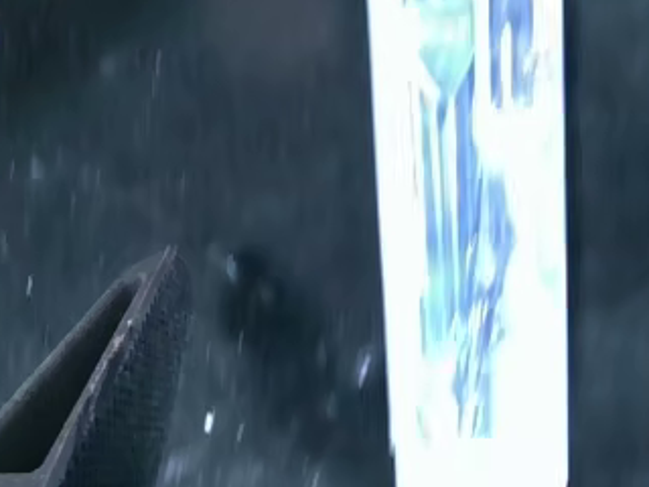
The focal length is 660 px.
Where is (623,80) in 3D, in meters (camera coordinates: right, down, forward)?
(0.063, -0.034, 0.134)

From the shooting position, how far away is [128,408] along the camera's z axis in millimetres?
93

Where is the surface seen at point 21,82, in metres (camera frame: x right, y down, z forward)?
(-0.061, -0.033, 0.141)

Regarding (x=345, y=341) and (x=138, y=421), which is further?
(x=345, y=341)

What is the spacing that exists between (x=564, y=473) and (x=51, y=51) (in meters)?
0.137

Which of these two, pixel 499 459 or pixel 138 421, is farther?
pixel 499 459

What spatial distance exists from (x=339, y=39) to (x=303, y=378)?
0.235ft

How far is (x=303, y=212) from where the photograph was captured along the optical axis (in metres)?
0.140

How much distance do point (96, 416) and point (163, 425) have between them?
0.93 inches

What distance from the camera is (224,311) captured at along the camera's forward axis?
0.468 feet

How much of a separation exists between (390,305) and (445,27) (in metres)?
0.054

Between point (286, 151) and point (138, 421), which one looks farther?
point (286, 151)

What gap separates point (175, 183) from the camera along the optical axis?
0.462ft

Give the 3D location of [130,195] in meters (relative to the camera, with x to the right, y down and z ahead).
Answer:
(-0.040, -0.010, 0.142)

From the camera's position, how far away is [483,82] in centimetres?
12.6

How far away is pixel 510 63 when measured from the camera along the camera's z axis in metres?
0.125

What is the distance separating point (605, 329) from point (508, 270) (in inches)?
1.15

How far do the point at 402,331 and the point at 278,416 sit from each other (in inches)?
1.39

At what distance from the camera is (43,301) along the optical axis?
0.474 ft

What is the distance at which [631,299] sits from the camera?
0.451 ft

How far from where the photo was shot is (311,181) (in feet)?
0.457
